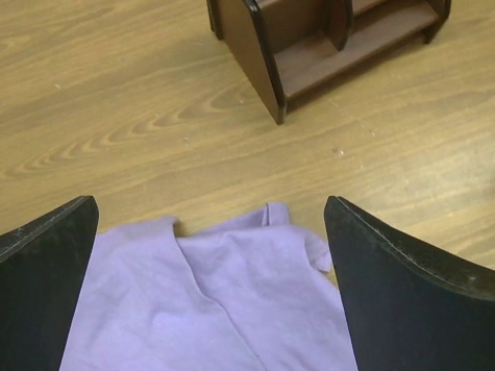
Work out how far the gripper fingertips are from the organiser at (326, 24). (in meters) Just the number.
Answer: 0.281
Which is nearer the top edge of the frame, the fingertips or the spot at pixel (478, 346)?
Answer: the fingertips
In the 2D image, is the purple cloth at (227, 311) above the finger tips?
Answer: no
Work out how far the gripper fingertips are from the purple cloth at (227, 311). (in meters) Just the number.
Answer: 0.232
